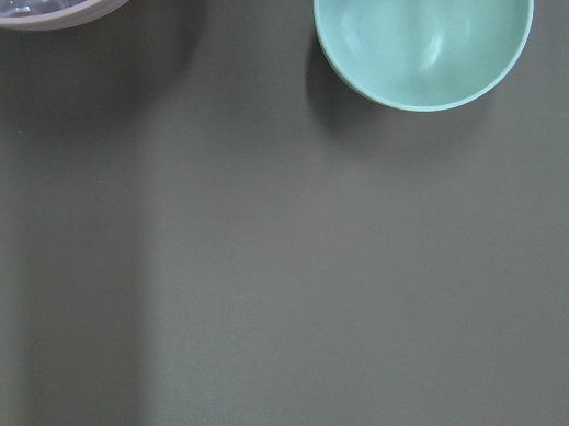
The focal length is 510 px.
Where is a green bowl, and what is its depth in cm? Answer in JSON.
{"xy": [424, 7], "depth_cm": 36.3}
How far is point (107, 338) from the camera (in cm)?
36.8
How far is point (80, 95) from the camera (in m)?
0.365
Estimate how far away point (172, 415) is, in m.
0.369
